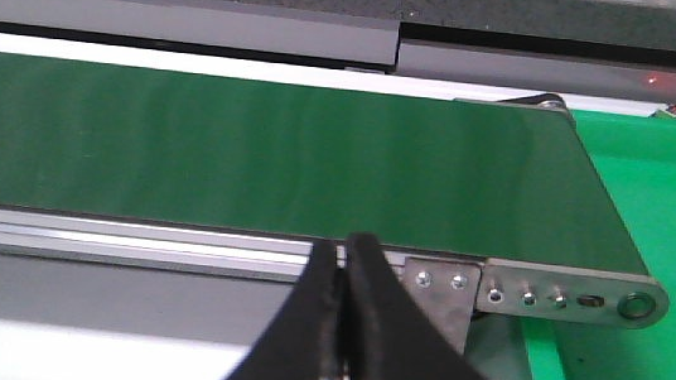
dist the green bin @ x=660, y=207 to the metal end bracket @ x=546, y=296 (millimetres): 215
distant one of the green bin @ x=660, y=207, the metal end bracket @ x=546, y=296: green bin
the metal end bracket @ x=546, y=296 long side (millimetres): 82
